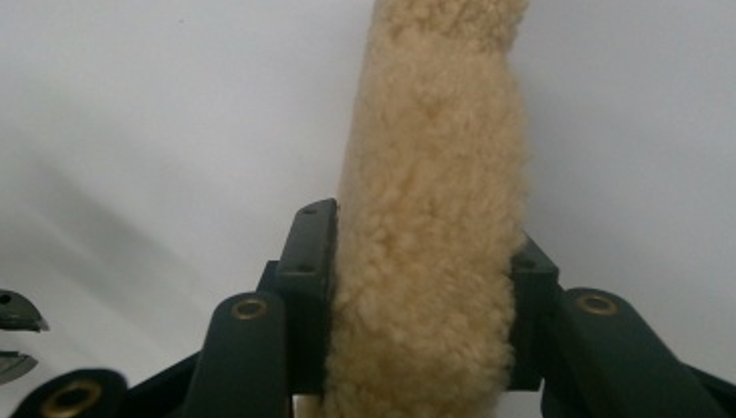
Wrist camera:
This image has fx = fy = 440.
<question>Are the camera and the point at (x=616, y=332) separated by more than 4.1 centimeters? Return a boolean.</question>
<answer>true</answer>
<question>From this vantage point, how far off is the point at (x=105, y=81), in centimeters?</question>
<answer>24.6 centimeters</answer>
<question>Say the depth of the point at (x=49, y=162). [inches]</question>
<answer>9.4 inches</answer>
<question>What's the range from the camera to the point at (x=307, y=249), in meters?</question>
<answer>0.084 meters</answer>
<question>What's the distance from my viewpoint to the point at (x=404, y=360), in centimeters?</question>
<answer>7.1 centimeters</answer>
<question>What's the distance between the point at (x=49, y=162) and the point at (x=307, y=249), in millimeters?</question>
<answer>228 millimeters</answer>
